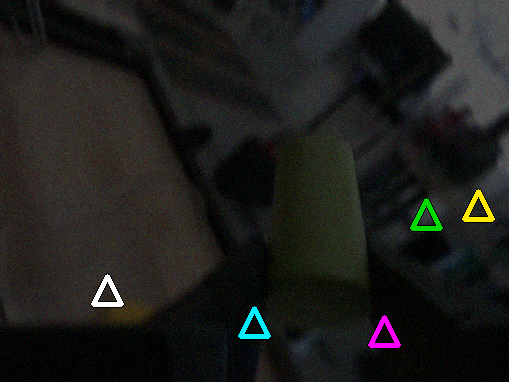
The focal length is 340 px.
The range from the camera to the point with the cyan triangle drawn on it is 8cm.
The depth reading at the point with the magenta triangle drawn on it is 8cm.
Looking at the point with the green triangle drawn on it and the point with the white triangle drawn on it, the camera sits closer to the point with the white triangle drawn on it.
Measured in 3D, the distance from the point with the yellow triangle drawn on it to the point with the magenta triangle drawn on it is 371cm.
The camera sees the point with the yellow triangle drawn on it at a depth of 312cm.
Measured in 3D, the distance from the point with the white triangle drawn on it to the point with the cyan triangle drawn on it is 28cm.
